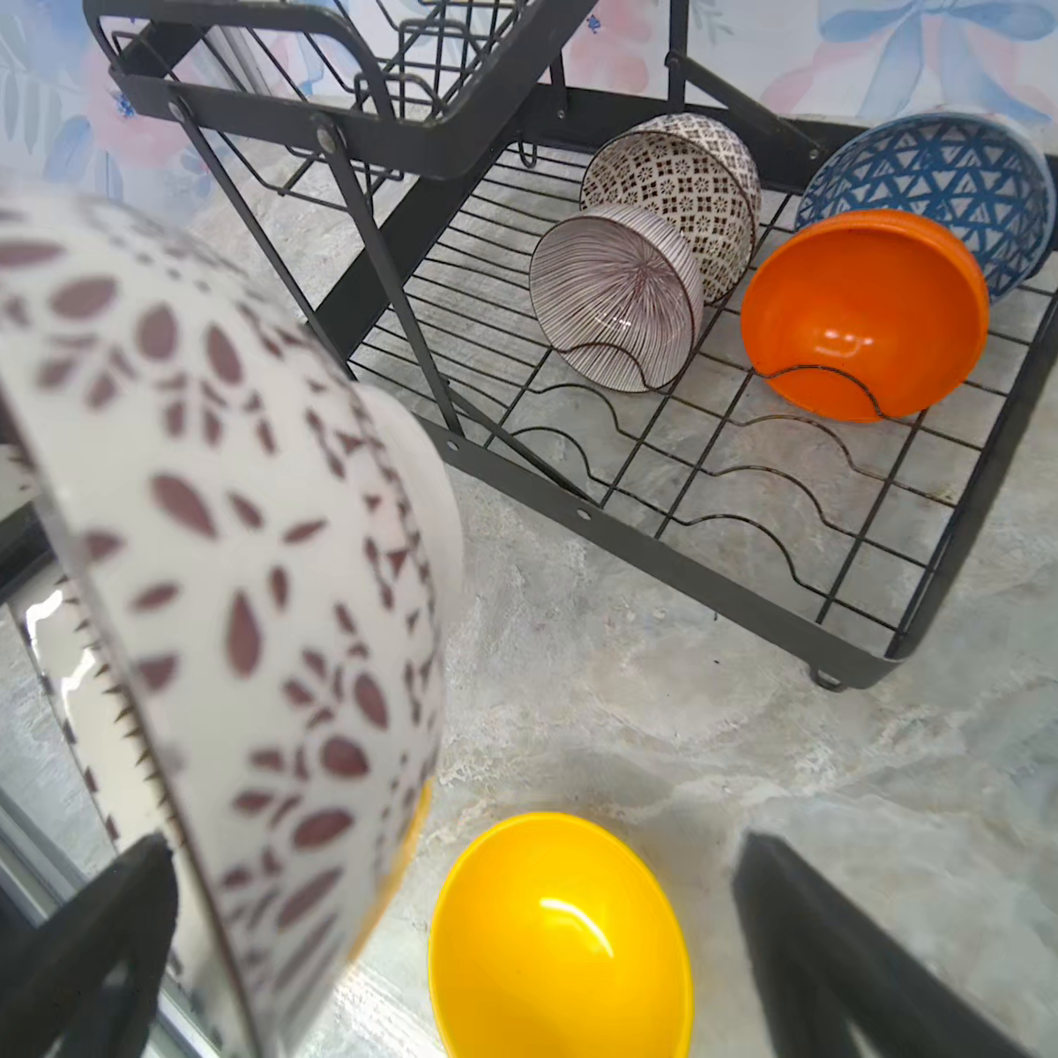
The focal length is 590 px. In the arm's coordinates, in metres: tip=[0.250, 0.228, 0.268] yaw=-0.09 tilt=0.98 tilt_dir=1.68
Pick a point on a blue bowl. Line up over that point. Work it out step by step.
Blue bowl: pixel (946, 167)
Going straight down, the gripper lands at: (449, 866)
Gap right in the picture ≈ 0.242 m
Gap up in the picture ≈ 0.321 m
Picture right, in the arm's axes = (cos(yaw), sin(yaw)) = (cos(-0.09), sin(-0.09)) = (0.996, -0.090)
Picture up, in the arm's axes = (-sin(yaw), cos(yaw)) = (0.090, 0.996)
Move = gap right * picture right + gap up * picture up = 0.242 * (0.996, -0.090) + 0.321 * (0.090, 0.996) = (0.270, 0.298) m
New position = tip + move = (0.250, 0.228) + (0.270, 0.298) = (0.520, 0.526) m
Length of the move = sqrt(0.270^2 + 0.298^2) = 0.402 m
Lined up already (within 0.02 m)? 0.402 >= 0.02, so no
